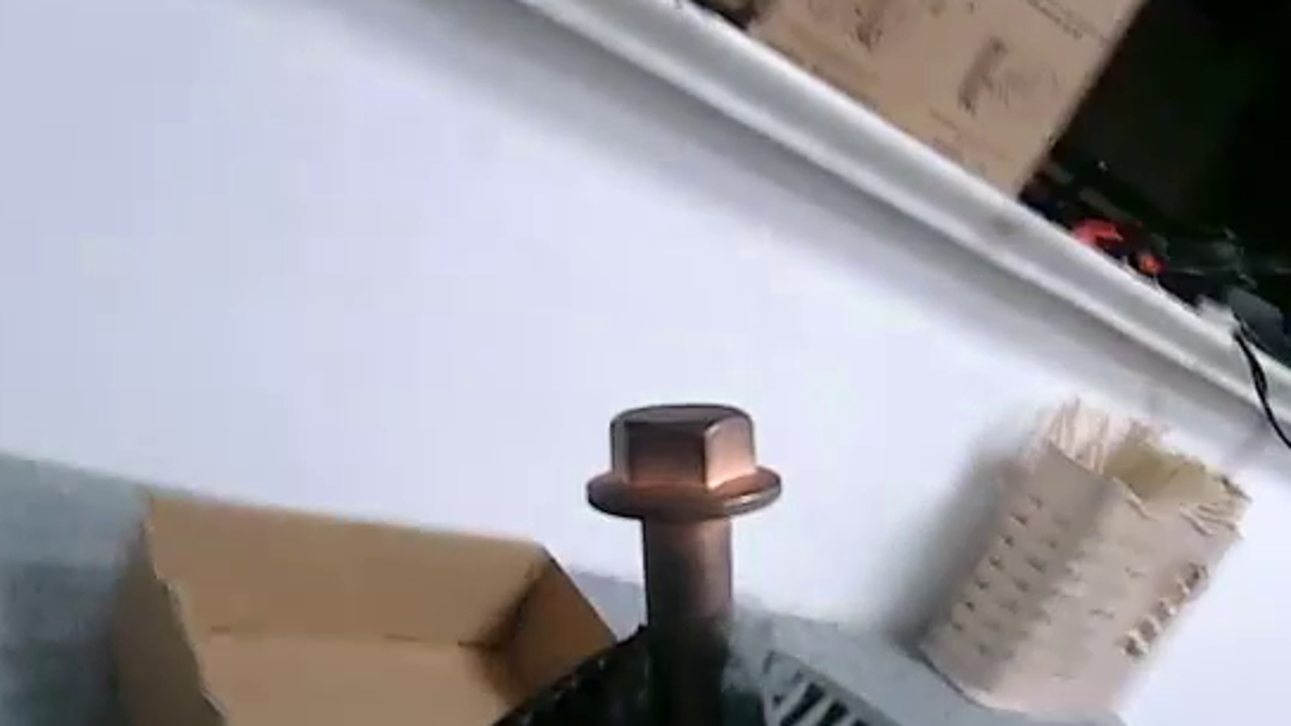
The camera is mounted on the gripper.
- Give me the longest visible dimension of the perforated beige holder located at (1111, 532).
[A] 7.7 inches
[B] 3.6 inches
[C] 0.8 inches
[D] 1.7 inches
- A
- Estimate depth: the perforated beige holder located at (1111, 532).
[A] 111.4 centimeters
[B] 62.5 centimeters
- B
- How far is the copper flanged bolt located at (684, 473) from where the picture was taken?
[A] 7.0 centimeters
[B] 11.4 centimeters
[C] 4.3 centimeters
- B
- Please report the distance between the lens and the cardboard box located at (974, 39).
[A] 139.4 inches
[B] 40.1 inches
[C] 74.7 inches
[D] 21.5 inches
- D
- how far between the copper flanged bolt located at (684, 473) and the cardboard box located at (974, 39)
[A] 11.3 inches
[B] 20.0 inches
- B
